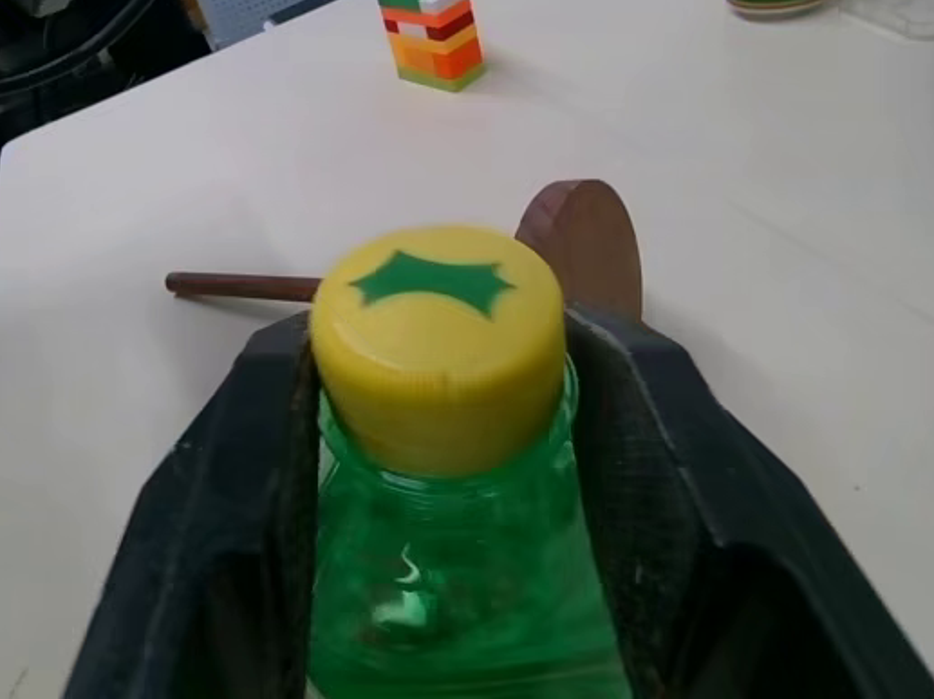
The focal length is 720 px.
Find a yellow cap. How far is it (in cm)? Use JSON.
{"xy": [438, 324], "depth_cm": 7.6}
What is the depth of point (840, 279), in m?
0.27
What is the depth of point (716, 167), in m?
0.35
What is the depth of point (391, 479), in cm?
8.2
